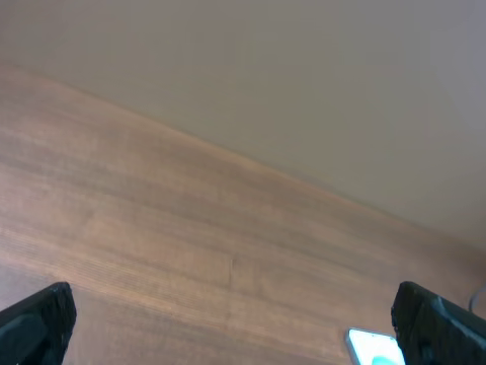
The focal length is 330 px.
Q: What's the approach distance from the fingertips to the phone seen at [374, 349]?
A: 0.167 m
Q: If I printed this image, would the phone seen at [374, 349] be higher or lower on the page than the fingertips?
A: lower
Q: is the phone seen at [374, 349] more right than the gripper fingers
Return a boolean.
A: true
